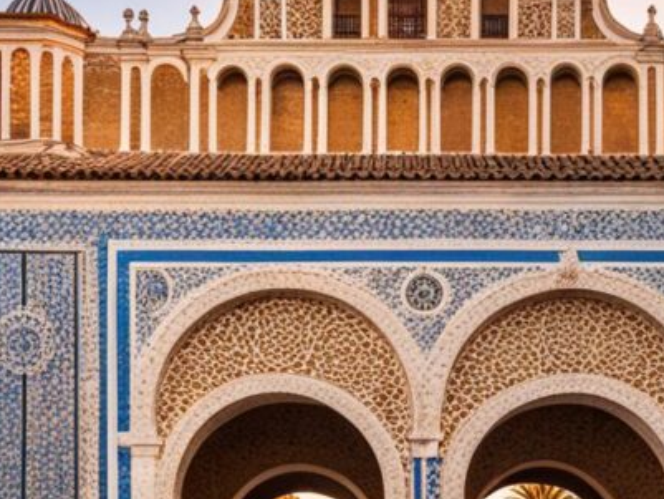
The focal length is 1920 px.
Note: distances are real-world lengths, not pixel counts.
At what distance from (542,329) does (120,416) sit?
5.83 metres

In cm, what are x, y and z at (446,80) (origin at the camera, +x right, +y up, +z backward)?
(169, 249, -2834)

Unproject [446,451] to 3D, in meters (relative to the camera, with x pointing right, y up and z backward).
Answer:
(1.54, -2.72, -25.72)

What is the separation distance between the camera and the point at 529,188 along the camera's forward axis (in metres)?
25.9

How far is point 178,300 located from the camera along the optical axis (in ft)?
85.1

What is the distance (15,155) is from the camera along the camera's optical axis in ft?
91.0

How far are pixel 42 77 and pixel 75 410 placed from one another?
214 inches

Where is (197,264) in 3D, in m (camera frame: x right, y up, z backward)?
(-1.81, -0.20, -26.08)

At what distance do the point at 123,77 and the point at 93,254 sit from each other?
368cm

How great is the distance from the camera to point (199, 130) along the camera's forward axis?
2842 centimetres

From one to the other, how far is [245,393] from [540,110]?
617cm

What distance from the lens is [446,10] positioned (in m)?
28.3

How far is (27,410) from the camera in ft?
84.8

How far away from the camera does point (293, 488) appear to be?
104 ft

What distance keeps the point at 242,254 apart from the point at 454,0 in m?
5.28

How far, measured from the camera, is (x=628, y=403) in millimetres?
25741

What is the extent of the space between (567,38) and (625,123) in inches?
59.3

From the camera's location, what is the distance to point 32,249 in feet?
86.0
